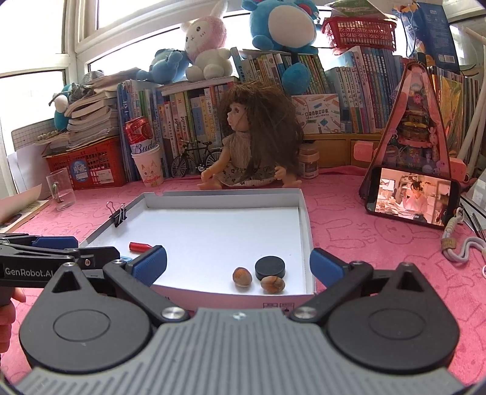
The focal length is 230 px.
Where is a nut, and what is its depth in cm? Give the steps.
Location: (242, 276)
Edges: (232, 277), (252, 277)
Span in the image = 252 - 232 = 20 px
Actual span ≈ 2.1 cm
Distance from the camera = focal length × actual span / span in the image = 230 × 2.1 / 20 = 24.1 cm
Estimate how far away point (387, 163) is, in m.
0.321
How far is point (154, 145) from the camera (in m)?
0.547
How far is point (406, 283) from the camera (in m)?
0.067
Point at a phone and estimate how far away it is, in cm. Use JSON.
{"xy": [410, 197], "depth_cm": 28.4}
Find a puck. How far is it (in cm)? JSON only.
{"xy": [270, 267], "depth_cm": 23.7}
